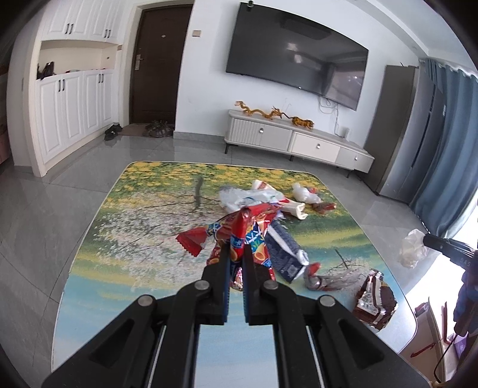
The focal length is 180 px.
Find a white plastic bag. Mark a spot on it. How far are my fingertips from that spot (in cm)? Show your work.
Where the fingertips would meet: pixel (236, 248), depth ≈ 13.1 cm
White plastic bag: pixel (301, 194), depth ≈ 40.9 cm
Ahead = object depth - fingertip depth = 40.9 - 13.1 = 27.8 cm
Right of the fingertips ≈ 15.1 cm
Down from the fingertips ≈ -5.0 cm
Distance = √(ahead² + right² + down²) = √(27.8² + 15.1² + (-5.0)²) = 32.0 cm
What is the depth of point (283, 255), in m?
0.260
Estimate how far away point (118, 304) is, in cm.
17.0
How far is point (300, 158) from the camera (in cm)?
211.3
